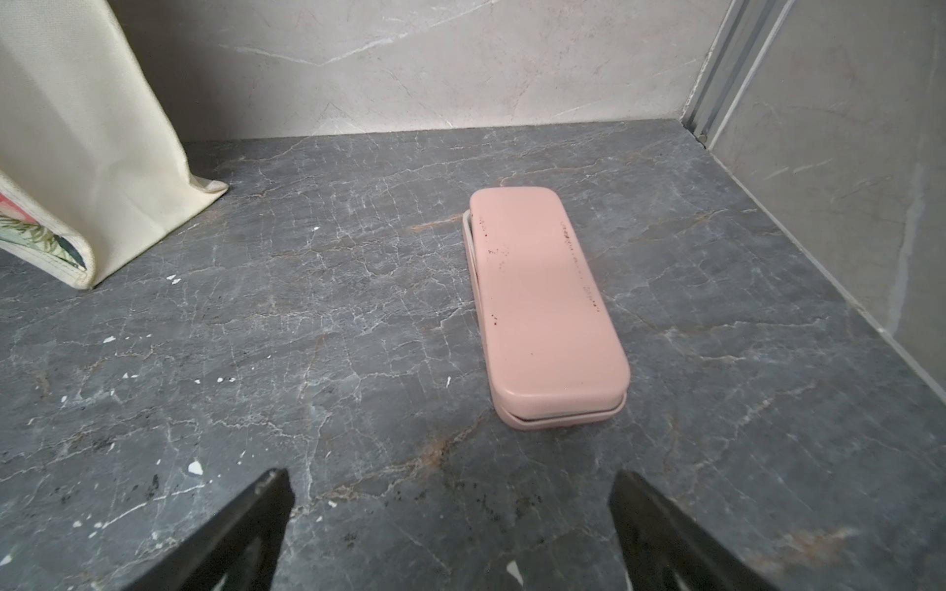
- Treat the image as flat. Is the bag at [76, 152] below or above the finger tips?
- In the image, the bag at [76, 152] is above the finger tips.
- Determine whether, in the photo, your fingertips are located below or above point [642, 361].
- In the photo, the fingertips are below point [642, 361].
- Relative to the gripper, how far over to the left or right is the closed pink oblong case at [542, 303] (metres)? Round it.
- Close to 0.05 m to the right.
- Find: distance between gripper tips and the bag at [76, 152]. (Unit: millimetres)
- The fingertips are 343 mm from the bag at [76, 152].
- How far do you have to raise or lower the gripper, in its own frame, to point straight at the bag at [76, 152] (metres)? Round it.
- The gripper's vertical error to the bag at [76, 152], expressed in its own frame, is 0.07 m up.
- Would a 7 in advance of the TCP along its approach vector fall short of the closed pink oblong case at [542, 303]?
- No
